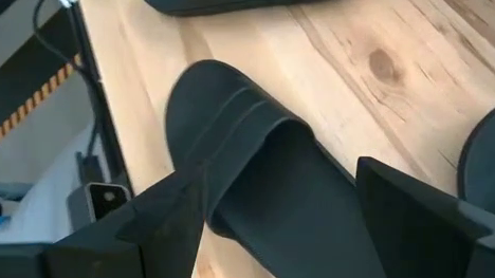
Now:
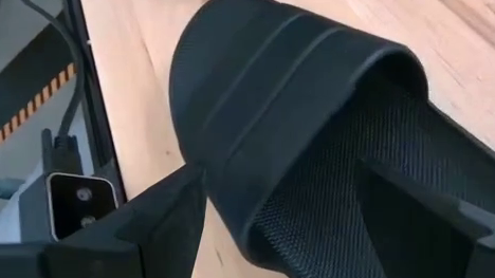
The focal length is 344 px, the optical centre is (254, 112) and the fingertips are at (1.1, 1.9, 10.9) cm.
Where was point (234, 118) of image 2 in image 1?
[205, 152]
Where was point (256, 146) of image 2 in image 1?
[217, 168]
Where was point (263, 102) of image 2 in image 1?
[222, 143]
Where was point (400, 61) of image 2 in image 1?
[294, 124]
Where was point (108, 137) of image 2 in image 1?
[119, 156]
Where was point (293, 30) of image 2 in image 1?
[240, 98]
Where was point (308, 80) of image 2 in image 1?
[246, 132]
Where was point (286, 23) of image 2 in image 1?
[236, 93]
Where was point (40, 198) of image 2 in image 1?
[82, 199]
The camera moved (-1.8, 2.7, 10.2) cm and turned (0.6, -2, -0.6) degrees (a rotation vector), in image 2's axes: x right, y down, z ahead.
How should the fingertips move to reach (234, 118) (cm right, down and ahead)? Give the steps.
In image 1: (205, 152)
Lens distortion: small
With the camera's turn undone = (205, 152) rotated by (-0.6, 2, 0.6) degrees = (217, 155)
Parallax in y = 155 - 118 = 37 px
Pixels from centre = 155 - 112 = 43 px
Depth = (focal length × move down - pixels from centre × move ahead) / parallax = (344 × 2.7 - 43 × 10.2) / 37 = (928.8 - 438.6) / 37 = 490.2 / 37 = 13.2 cm
Right of the camera = (x - centre x) × depth / focal length = (234 - 254) × 13.2 / 344 = -0.8 cm
Down from the camera = (y - centre y) × depth / focal length = (118 - 112) × 13.2 / 344 = 0.2 cm
Offset = (right, down, depth) - fingertips = (-0.8, 0.2, 13.2) - (1.1, 1.9, 10.9) = (-1.9, -1.7, 2.3) cm
Would closing now pinch that exact spot? no
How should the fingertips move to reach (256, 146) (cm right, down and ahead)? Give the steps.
In image 1: (217, 168)
Lens distortion: small, but the shift is too small to rely on once the turn is undone
Depth ≈ 12.2 cm
Right of the camera = (x - centre x) × depth / focal length = (256 - 254) × 12.2 / 344 = 0.1 cm
Down from the camera = (y - centre y) × depth / focal length = (146 - 112) × 12.2 / 344 = 1.2 cm
Offset = (right, down, depth) - fingertips = (0.1, 1.2, 12.2) - (1.1, 1.9, 10.9) = (-1.0, -0.7, 1.3) cm
Would closing now pinch that exact spot? maybe
